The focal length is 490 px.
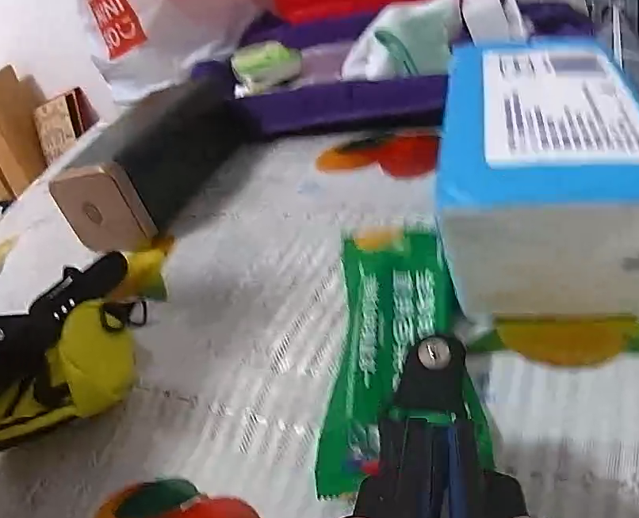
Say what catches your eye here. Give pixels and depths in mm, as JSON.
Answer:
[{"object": "yellow pouch", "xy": [89, 372], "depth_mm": 193}]

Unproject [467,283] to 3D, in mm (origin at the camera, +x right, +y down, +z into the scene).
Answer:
(51, 8, 164)

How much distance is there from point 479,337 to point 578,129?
86 millimetres

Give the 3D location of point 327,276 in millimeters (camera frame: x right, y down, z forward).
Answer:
(4, 8, 225)

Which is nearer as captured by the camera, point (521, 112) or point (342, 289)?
point (521, 112)

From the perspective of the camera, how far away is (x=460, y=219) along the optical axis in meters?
0.146

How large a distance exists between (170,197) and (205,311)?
10.8 cm

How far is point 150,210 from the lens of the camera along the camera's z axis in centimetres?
29.2

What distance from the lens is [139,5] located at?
0.480 meters

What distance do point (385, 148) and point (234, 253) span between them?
0.375ft

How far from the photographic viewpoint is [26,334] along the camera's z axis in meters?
0.201

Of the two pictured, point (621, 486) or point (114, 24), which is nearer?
point (621, 486)

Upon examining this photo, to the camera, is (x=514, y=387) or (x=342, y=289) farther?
(x=342, y=289)

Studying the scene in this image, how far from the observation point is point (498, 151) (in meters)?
0.157

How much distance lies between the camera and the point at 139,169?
28.2cm

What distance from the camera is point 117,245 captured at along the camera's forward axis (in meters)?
0.311

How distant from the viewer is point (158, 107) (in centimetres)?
31.8

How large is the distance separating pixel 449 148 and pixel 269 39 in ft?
1.363
